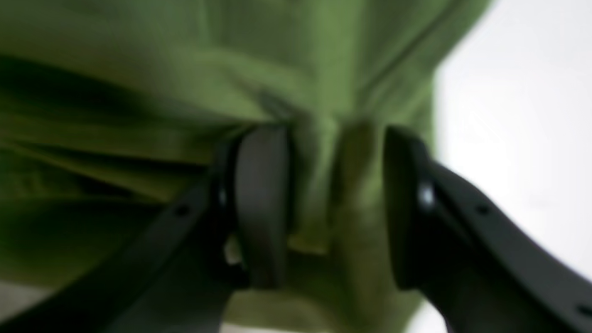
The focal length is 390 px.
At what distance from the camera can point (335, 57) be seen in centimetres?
12.5

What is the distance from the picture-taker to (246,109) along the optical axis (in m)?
0.123

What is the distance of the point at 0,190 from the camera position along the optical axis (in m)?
0.129

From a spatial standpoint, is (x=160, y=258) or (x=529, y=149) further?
(x=529, y=149)

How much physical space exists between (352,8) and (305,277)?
9.6 centimetres

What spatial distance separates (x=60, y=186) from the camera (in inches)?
5.09

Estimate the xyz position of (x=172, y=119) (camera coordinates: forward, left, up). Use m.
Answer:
(0.124, 0.038, 0.015)

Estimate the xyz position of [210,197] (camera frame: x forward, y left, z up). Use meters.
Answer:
(0.087, 0.018, -0.007)

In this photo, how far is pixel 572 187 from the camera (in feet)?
0.482

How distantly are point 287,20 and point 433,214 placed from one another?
0.268ft

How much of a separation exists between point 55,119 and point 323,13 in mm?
91

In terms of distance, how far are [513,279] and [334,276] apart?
0.090 metres

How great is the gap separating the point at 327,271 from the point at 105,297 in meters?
0.092

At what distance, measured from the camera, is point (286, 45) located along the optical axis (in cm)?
12.5

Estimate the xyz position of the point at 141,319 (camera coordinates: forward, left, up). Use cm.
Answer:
(6.4, 2.4, -2.4)

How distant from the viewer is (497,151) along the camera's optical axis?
14.6cm

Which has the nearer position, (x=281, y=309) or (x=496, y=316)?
(x=496, y=316)

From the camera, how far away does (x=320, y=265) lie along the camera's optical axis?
0.144 meters

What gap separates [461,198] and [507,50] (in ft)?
0.313

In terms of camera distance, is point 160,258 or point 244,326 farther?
point 244,326

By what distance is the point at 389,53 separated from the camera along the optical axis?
0.402ft
